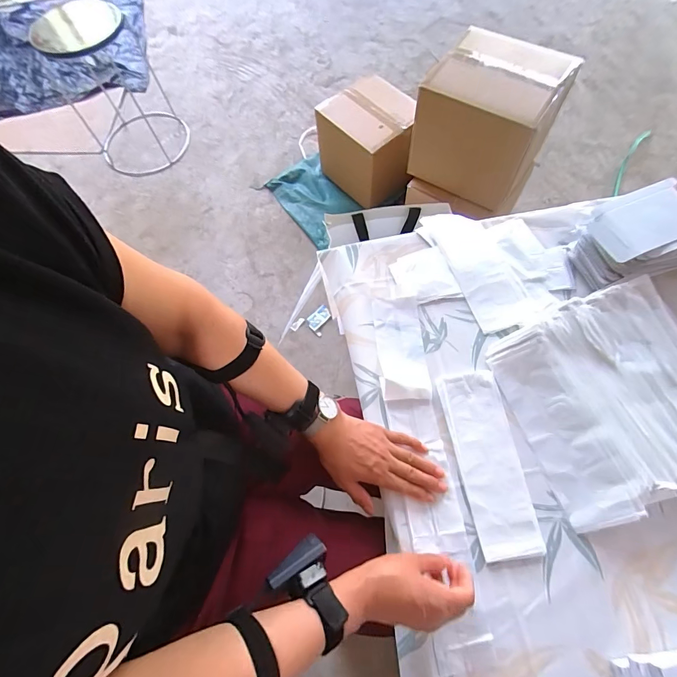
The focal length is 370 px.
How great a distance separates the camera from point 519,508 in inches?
19.98

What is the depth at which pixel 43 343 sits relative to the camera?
206mm

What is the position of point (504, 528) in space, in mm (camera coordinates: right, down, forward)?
(224, 256, 500)

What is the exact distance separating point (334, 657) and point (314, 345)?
797mm

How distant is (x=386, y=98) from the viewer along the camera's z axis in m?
1.175

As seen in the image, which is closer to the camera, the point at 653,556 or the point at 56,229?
the point at 56,229

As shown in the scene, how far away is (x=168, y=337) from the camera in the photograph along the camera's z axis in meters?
0.387

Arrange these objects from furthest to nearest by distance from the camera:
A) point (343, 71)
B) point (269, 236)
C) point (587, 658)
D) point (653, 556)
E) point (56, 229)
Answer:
point (343, 71), point (269, 236), point (653, 556), point (587, 658), point (56, 229)

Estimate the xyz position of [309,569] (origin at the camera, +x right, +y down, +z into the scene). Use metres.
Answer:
(-0.030, 0.244, 0.391)

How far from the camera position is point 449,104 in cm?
85.5

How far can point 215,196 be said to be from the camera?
1.446 metres

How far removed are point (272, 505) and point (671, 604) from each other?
530 millimetres

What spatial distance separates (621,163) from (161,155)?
1791 millimetres

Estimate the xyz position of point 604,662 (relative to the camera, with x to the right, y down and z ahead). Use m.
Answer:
(0.317, 0.387, 0.442)

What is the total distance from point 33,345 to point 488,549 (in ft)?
1.776

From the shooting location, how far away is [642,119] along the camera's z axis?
1.448m

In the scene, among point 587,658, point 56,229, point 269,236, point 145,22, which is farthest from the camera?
point 145,22

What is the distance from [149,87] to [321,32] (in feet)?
2.787

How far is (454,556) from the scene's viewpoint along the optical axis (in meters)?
0.490

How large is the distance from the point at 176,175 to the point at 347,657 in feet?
5.552

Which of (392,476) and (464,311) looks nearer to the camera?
(392,476)

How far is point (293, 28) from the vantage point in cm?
177.2
